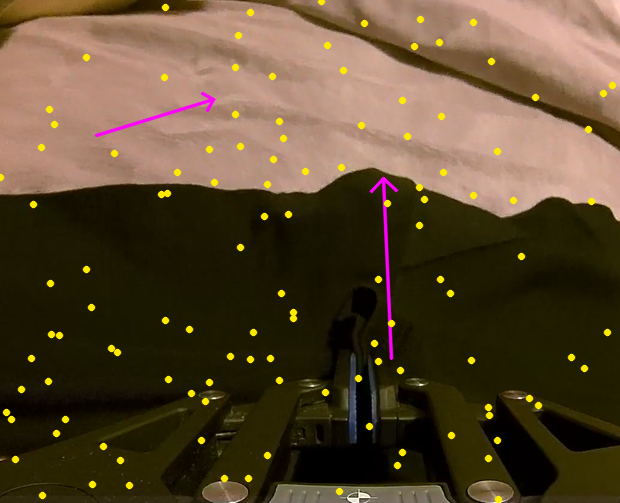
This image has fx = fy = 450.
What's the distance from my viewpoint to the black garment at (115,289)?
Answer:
17.0cm
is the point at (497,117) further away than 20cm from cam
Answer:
yes
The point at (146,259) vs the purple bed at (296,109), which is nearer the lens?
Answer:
the point at (146,259)
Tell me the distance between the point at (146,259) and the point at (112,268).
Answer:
1.5cm
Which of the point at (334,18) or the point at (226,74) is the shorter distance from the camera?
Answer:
the point at (226,74)
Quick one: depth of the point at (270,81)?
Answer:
30.7cm
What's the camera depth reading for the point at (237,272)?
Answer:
18.7cm
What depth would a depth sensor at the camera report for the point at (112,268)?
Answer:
17.7cm
